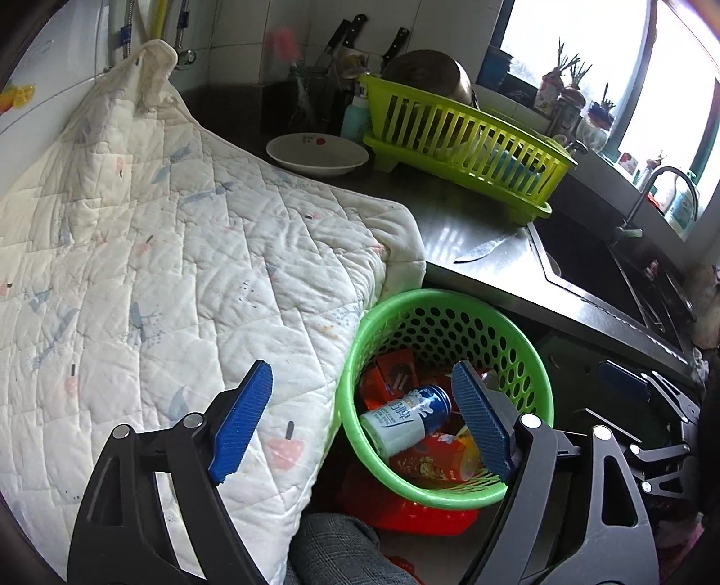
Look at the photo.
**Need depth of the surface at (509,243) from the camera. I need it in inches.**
16.9in or so.

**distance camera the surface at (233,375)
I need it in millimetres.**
It's 192mm away.

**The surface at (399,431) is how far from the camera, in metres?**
I'd estimate 0.288m.

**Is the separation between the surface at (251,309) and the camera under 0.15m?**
No.

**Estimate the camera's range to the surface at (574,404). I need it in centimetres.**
I'd say 45.3cm.

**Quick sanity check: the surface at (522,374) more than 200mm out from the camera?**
Yes.

